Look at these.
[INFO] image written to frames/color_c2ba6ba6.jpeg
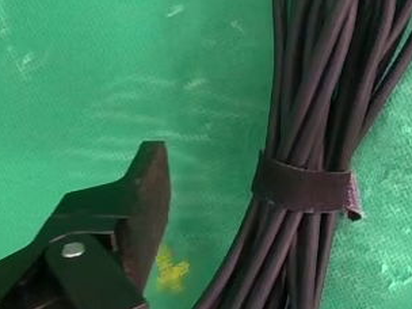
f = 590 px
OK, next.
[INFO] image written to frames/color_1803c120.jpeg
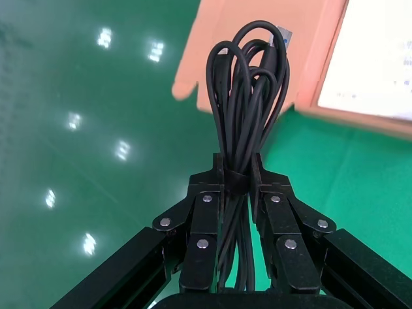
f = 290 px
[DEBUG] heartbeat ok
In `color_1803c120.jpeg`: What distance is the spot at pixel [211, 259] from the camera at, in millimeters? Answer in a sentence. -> The z-distance from the camera to the spot at pixel [211, 259] is 87mm.
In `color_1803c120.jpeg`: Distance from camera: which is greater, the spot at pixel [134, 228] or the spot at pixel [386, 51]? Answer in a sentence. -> Comparing the spot at pixel [134, 228] with the spot at pixel [386, 51], the object at greater depth is the spot at pixel [134, 228].
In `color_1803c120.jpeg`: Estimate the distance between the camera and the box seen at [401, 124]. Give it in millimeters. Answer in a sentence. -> By my estimate, the box seen at [401, 124] is 328mm from the camera.
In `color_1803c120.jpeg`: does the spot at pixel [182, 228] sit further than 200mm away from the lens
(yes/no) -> no
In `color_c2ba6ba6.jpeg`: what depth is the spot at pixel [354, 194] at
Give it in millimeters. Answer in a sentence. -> Seen from the camera, the spot at pixel [354, 194] lies at a depth of 198mm.
